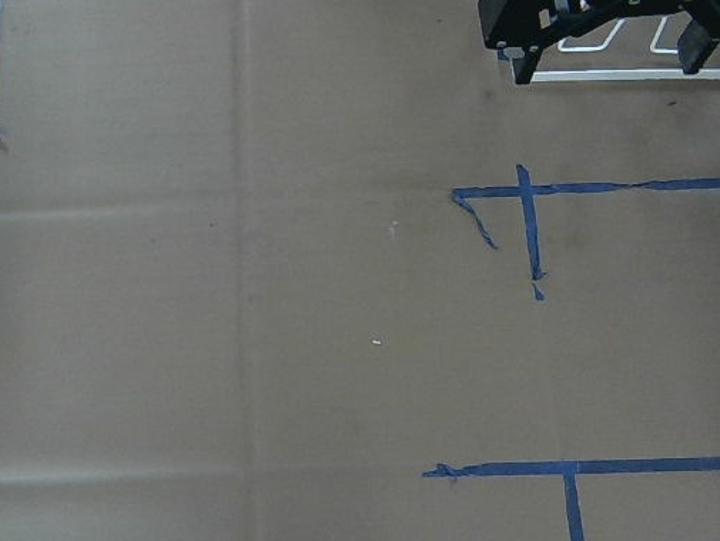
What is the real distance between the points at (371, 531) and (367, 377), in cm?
12.1
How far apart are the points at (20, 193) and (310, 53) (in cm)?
30.0
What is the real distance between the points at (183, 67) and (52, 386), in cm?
32.2
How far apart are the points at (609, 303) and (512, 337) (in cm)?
8.7
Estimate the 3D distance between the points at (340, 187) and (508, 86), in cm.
18.7
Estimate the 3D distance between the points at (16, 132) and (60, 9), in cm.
14.1
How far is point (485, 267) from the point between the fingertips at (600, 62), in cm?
31.4
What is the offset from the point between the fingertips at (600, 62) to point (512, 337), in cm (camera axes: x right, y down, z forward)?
2.7, 18.6, 26.4
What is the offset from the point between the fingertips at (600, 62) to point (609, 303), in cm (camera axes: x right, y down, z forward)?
10.9, 15.8, 27.0
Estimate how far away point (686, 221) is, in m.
0.857
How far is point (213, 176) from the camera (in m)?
0.900
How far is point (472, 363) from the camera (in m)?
0.814
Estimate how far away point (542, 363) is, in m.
0.810
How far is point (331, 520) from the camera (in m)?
0.770
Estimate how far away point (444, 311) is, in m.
0.831
